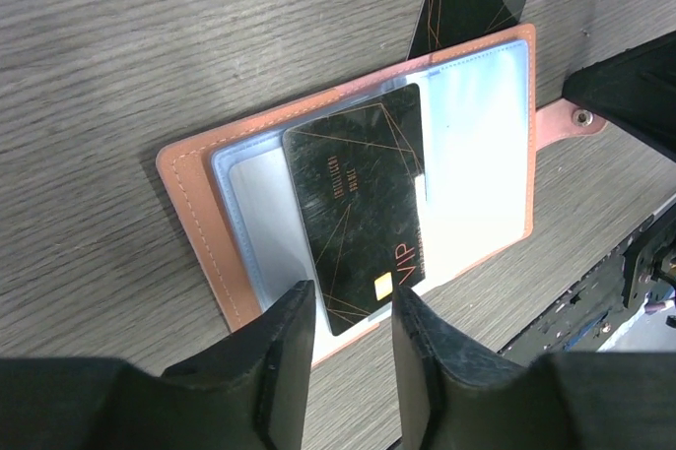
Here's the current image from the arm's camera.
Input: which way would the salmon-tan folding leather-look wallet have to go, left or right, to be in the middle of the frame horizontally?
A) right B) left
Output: A
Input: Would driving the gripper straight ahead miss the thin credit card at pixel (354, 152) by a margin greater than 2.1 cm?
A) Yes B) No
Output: A
